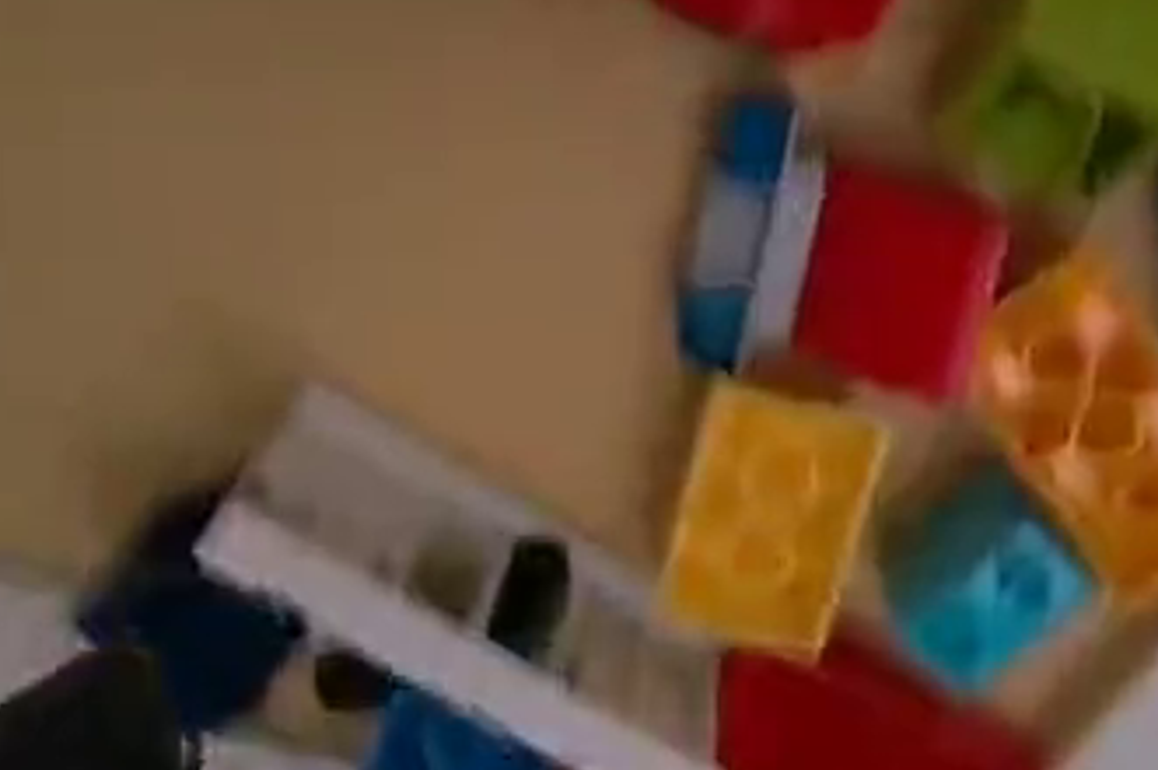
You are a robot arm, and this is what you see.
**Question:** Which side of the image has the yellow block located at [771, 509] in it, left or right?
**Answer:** right

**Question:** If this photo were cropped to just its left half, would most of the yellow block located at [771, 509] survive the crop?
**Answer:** no

